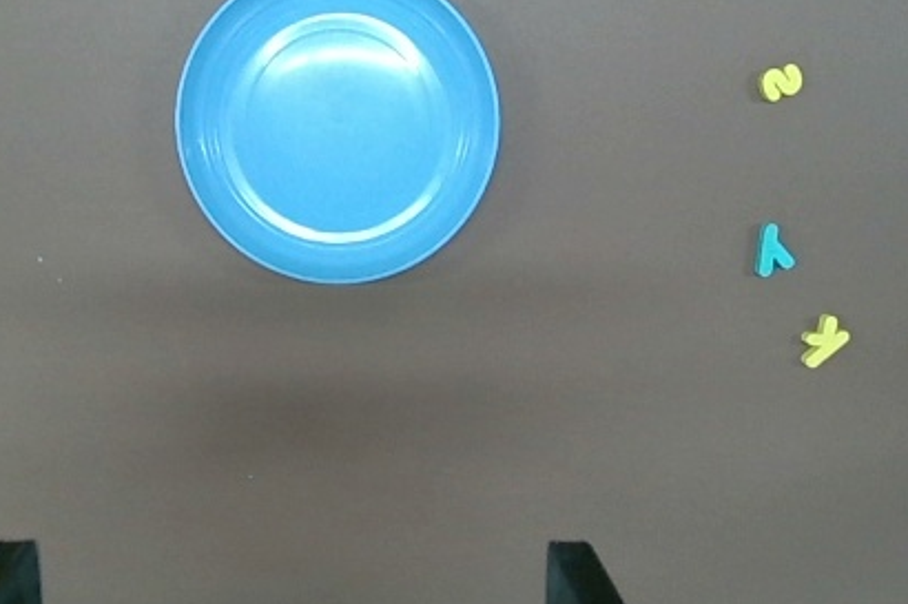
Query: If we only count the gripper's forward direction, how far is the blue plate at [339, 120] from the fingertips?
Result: Still 386 millimeters.
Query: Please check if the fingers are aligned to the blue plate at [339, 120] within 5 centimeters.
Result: no
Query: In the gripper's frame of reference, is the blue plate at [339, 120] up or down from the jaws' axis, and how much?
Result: It's 101 millimeters up in the gripper's frame.
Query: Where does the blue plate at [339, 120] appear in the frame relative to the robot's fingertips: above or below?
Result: In the frame, the blue plate at [339, 120] is above the robot's fingertips.
